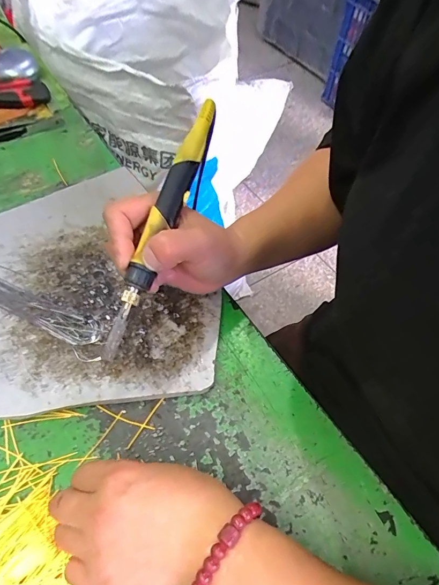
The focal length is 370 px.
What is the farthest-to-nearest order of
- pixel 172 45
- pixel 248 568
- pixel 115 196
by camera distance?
pixel 172 45
pixel 115 196
pixel 248 568

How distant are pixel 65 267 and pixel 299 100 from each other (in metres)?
1.945

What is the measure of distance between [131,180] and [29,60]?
25.4cm

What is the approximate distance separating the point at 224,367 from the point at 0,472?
193 mm

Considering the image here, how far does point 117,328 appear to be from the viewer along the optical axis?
251 millimetres

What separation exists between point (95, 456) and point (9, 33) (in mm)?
680

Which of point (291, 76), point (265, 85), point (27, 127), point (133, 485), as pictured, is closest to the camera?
point (133, 485)

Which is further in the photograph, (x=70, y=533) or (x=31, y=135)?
(x=31, y=135)

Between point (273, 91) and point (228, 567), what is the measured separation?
4.370 feet

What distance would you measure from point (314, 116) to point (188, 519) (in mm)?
2040

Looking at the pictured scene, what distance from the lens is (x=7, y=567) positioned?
21.1 centimetres

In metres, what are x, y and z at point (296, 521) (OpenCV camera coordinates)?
(0.057, 0.169, 0.246)

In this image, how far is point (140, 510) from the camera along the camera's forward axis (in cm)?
19.1

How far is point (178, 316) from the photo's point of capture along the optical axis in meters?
0.336

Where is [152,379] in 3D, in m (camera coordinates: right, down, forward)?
(-0.056, 0.075, 0.298)

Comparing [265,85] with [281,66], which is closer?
[265,85]

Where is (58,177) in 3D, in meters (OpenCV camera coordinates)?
(-0.189, -0.128, 0.457)

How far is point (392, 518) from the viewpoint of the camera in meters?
0.251

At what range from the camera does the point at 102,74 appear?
0.538m

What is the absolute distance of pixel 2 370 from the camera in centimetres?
29.6

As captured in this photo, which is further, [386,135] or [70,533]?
[386,135]

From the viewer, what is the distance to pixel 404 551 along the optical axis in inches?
9.36

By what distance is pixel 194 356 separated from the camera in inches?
12.31
